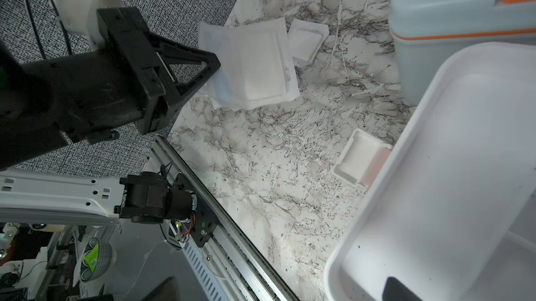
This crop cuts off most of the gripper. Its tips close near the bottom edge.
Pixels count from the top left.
distance, fingertips to the white tray at (505, 104)	20.3 centimeters
